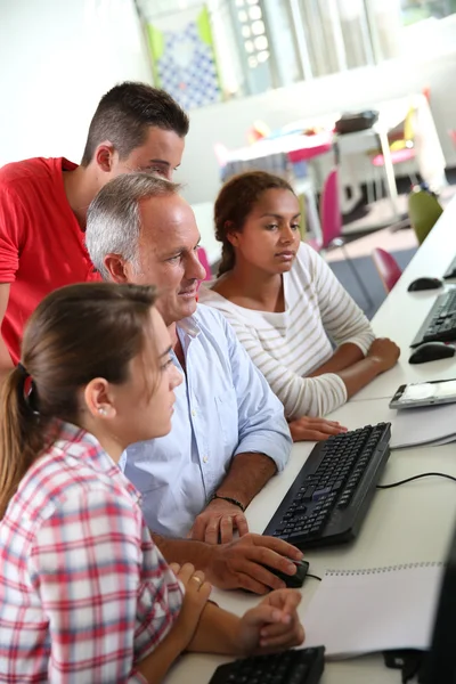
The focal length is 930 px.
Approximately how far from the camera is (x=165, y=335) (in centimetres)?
127

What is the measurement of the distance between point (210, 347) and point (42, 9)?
746 cm

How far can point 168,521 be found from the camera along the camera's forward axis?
1.70 metres

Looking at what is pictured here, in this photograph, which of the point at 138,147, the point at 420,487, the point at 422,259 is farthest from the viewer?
the point at 422,259

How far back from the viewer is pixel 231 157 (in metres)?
8.38

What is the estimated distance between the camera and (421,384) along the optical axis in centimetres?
209

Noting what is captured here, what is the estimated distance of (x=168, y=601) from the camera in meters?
1.24

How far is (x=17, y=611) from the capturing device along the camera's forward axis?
1095 millimetres

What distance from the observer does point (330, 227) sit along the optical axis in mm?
6133

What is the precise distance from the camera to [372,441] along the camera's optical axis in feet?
5.80

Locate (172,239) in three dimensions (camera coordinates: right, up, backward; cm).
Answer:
(-10, 19, -173)

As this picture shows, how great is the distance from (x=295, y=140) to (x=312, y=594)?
24.4 feet

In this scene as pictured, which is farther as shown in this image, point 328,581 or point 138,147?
point 138,147

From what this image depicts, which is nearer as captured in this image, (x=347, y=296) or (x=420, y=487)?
(x=420, y=487)

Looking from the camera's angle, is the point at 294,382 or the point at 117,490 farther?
the point at 294,382

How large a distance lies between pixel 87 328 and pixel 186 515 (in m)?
0.65

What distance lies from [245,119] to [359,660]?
9170 mm

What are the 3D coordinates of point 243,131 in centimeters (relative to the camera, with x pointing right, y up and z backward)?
(16, 225, -993)

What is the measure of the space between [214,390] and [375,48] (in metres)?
8.45

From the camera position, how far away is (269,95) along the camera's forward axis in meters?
9.79

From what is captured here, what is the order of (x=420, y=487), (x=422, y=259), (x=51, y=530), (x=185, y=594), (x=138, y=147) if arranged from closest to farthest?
(x=51, y=530) < (x=185, y=594) < (x=420, y=487) < (x=138, y=147) < (x=422, y=259)

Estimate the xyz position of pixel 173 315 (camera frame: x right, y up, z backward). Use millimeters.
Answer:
(-102, 50, -1738)

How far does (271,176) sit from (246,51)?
25.3 feet
